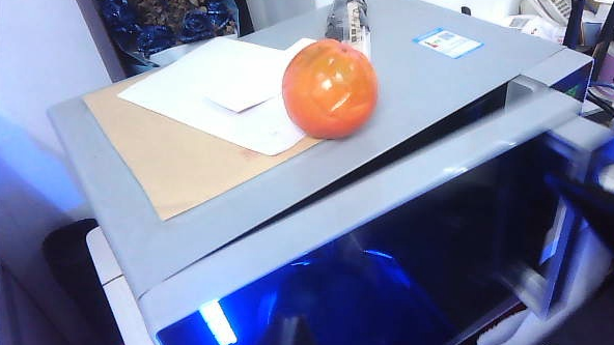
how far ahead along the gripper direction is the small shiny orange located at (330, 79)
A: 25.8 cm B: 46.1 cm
A
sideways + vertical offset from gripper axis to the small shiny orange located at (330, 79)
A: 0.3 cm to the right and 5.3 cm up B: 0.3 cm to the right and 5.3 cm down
B
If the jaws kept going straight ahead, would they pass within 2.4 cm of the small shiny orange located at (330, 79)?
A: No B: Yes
A
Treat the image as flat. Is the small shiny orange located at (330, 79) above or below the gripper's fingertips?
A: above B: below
A
